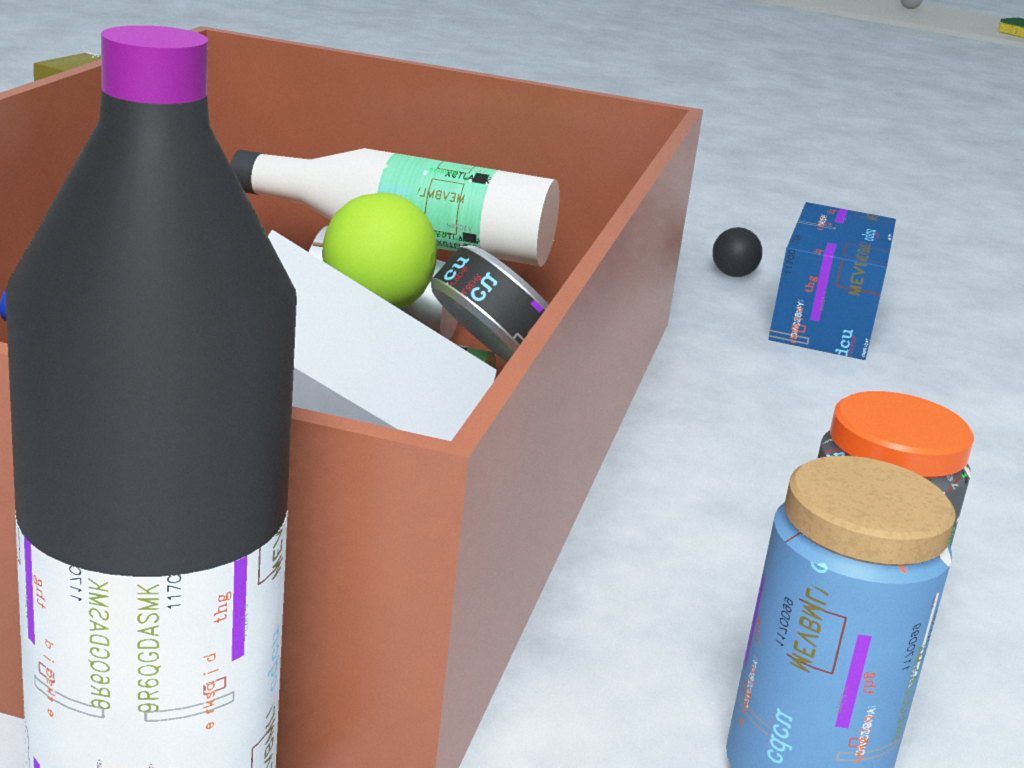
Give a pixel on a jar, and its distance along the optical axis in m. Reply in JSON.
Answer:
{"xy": [841, 617], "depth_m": 0.549}

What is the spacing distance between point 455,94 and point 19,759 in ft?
2.08

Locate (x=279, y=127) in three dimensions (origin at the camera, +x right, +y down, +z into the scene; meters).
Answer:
(-0.183, -0.202, 1.110)

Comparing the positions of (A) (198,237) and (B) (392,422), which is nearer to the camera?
(A) (198,237)

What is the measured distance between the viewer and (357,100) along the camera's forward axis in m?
1.08

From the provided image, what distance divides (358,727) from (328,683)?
0.072 feet

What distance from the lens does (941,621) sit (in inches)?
29.45

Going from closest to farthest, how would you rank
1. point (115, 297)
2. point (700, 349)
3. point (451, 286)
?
point (115, 297), point (451, 286), point (700, 349)

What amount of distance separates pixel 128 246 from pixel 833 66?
190.1cm

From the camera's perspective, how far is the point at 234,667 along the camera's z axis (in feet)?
1.52

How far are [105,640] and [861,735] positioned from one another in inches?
12.01

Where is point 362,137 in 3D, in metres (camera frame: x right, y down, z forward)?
(-0.116, -0.192, 1.095)

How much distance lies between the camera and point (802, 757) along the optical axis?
578 millimetres

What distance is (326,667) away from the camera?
546 mm

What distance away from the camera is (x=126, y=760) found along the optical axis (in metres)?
0.46

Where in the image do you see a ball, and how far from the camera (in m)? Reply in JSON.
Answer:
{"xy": [737, 252], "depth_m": 1.189}

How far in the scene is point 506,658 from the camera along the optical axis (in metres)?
0.67

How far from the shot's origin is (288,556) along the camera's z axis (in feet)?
1.74

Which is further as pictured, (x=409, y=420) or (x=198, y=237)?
(x=409, y=420)
